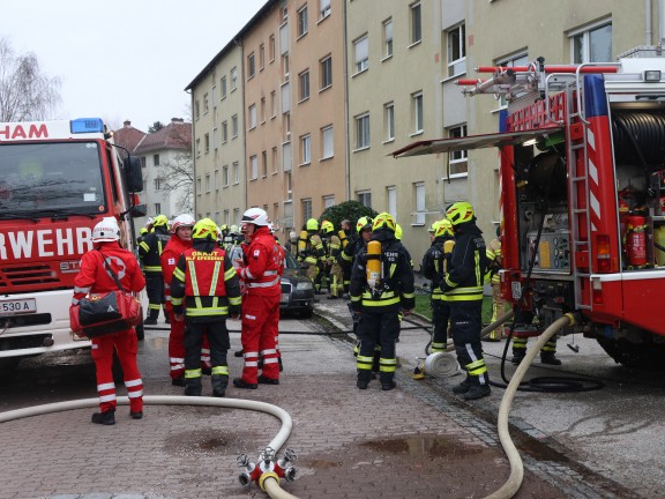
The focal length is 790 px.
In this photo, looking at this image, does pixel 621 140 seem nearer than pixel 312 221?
Yes

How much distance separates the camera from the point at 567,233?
7.60 meters

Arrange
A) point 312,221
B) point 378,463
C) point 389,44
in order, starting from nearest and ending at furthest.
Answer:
point 378,463 < point 312,221 < point 389,44

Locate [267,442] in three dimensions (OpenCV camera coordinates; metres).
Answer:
(-0.51, 1.51, 6.18)

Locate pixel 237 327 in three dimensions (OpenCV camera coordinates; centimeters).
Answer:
(-169, 139, 1413)

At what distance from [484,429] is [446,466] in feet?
3.70

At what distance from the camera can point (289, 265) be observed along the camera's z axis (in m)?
16.9

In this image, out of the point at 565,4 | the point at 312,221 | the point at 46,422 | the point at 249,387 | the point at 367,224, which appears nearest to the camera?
the point at 46,422

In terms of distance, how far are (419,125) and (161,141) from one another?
5871cm

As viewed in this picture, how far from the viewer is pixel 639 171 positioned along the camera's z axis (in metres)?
7.27

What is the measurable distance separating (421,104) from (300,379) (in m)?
15.9

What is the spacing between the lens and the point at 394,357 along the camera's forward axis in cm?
826

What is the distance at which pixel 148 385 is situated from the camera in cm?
877

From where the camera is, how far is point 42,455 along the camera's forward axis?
592cm

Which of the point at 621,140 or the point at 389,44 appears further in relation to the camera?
the point at 389,44

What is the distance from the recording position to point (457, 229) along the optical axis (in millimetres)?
7851

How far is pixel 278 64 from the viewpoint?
123ft

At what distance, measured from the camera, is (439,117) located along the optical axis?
21.9 metres

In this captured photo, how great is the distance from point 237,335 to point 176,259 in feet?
13.3

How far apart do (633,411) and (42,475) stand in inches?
191

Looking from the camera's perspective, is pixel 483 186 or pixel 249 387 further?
pixel 483 186

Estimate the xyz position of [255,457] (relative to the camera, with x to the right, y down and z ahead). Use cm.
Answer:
(-55, 150, 573)

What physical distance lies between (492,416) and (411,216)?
56.1 feet
